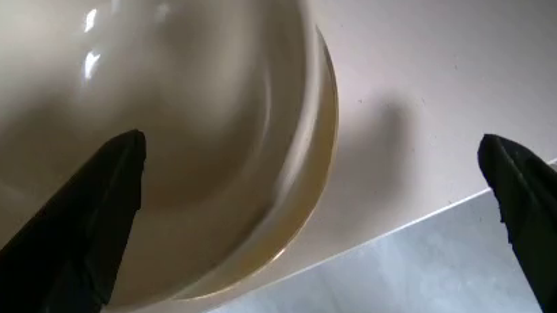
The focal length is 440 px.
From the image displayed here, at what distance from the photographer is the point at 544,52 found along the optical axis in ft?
0.596

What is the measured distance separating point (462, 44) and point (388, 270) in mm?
438

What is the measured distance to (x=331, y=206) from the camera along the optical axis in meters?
0.196

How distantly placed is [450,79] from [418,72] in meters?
0.014

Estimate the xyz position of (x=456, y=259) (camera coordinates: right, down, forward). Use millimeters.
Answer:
(224, 130, 554)

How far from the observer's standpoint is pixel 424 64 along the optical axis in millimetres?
193

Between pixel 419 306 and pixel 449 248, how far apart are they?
84 mm

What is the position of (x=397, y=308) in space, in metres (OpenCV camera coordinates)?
(0.154, 0.196, 0.569)

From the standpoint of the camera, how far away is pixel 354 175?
19.5cm

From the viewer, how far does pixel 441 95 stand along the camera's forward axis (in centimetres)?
18.9

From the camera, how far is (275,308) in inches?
24.19

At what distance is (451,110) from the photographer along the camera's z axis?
0.615 ft

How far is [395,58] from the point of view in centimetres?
19.5

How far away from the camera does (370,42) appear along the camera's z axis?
19.7cm

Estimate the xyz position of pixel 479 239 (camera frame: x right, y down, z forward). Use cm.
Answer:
(25.0, 10.3, 54.9)
